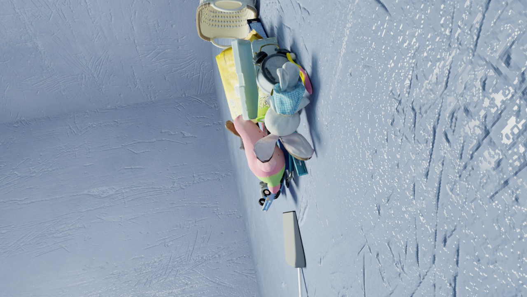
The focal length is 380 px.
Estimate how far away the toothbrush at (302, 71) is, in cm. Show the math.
Opposite edges: (288, 52), (312, 93)
Physical size parallel to the image plane ≈ 9.7 cm
Size in pixels = √((312 − 288)² + (93 − 52)²) = 48 px
Distance from the camera = focal length × physical size ÷ size in pixels = 380 × 9.7 ÷ 48 = 76.8 cm
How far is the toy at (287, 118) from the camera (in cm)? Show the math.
Opposite edges: (288, 61), (293, 157)
Physical size parallel to the image plane ≈ 19.6 cm
Size in pixels = √((293 − 288)² + (157 − 61)²) = 96 px
Distance from the camera = focal length × physical size ÷ size in pixels = 380 × 19.6 ÷ 96 = 77.6 cm
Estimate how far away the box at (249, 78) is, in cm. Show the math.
Opposite edges: (239, 38), (252, 119)
Physical size parallel to the image plane ≈ 20.4 cm
Size in pixels = √((252 − 239)² + (119 − 38)²) = 82 px
Distance from the camera = focal length × physical size ÷ size in pixels = 380 × 20.4 ÷ 82 = 94.5 cm
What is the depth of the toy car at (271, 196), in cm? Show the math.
Opposite edges: (283, 174), (261, 210)
Physical size parallel to the image plane ≈ 12.2 cm
Size in pixels = √((283 − 261)² + (210 − 174)²) = 42 px
Distance from the camera = focal length × physical size ÷ size in pixels = 380 × 12.2 ÷ 42 = 110.4 cm
